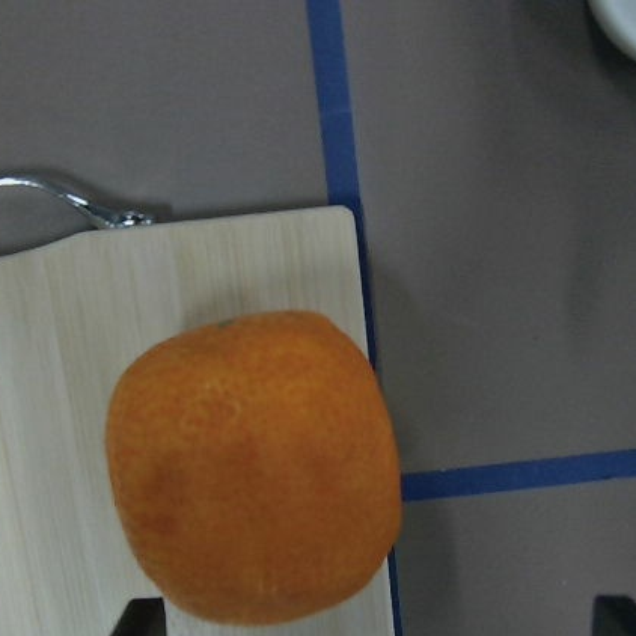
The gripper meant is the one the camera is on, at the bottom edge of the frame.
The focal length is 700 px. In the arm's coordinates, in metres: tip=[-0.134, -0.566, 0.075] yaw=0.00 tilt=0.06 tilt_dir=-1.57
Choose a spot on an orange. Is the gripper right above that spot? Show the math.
Orange: pixel (253, 466)
Spot straight below the gripper: (357, 499)
Error right in the image ~ -0.026 m
Error up in the image ~ 0.038 m
Image right, in the arm's axes = (cos(yaw), sin(yaw)) = (cos(0.00), sin(0.00)) = (1.000, 0.000)
Image up, in the arm's axes = (-sin(yaw), cos(yaw)) = (0.000, 1.000)
Move = error right * image right + error up * image up = -0.026 * (1.000, 0.000) + 0.038 * (0.000, 1.000) = (-0.026, 0.038) m
Target = tip + move = (-0.134, -0.566) + (-0.026, 0.038) = (-0.160, -0.528) m
Length of the move = sqrt((-0.026)**2 + 0.038**2) = 0.046 m
Lined up (within 0.02 m)? 0.046 >= 0.02, so no
